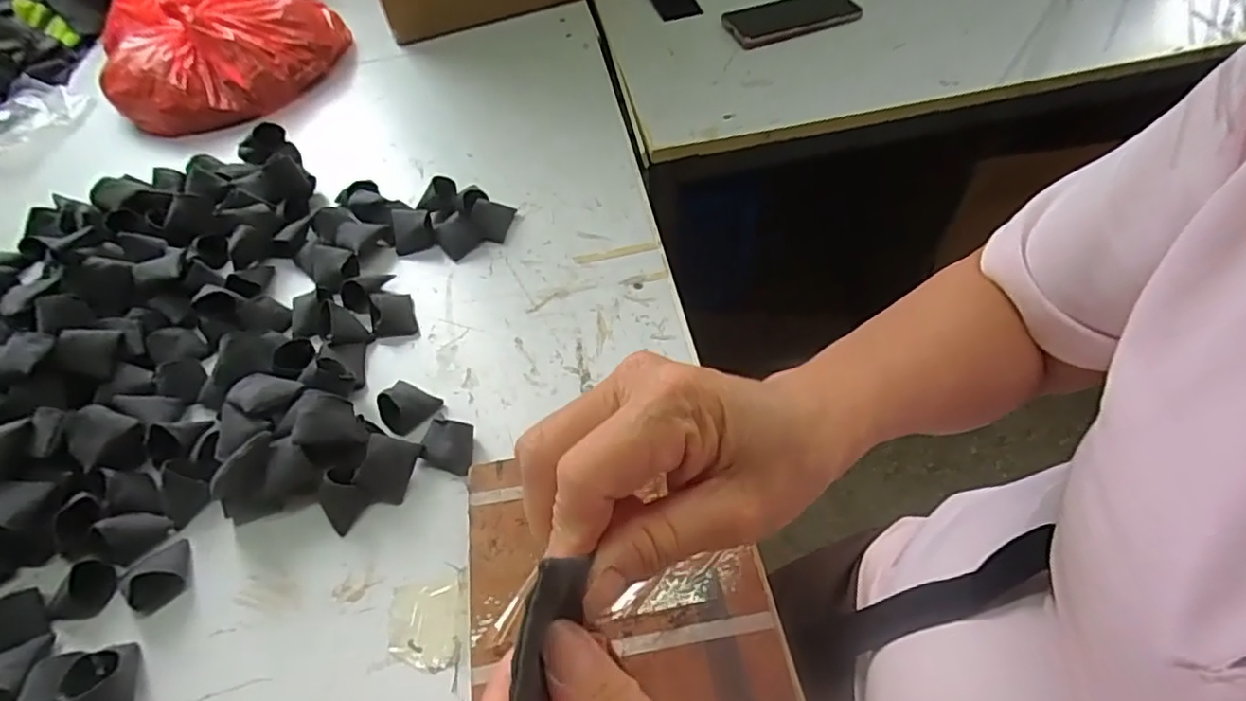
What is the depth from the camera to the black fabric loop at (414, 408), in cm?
47.2
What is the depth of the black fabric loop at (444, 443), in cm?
44.8
